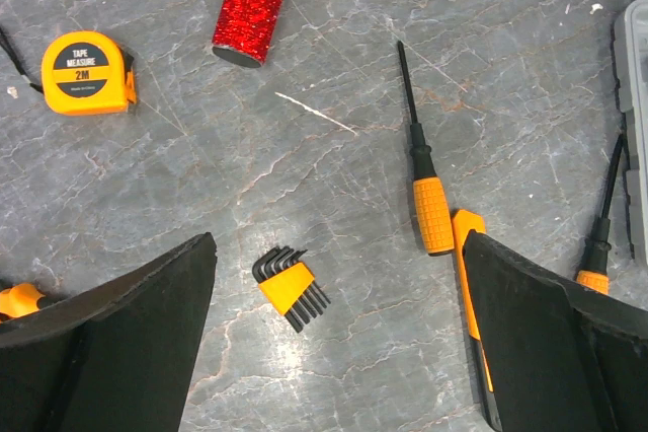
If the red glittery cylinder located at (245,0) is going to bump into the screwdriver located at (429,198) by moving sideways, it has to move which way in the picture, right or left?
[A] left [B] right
B
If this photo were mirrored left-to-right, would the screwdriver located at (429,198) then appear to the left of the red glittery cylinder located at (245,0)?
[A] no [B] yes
B
